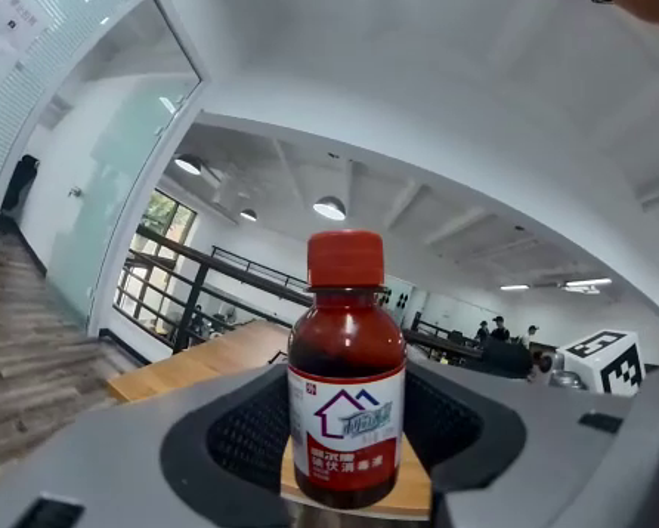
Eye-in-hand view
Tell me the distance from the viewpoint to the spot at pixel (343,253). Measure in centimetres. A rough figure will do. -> I'd say 7 cm.
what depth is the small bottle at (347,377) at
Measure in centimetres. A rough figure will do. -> It's roughly 7 cm from the lens.
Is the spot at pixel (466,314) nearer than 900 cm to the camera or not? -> Yes
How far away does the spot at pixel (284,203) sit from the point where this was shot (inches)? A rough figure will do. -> 290 in or so.
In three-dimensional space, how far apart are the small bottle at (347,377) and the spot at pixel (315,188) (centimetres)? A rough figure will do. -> They're about 628 cm apart.
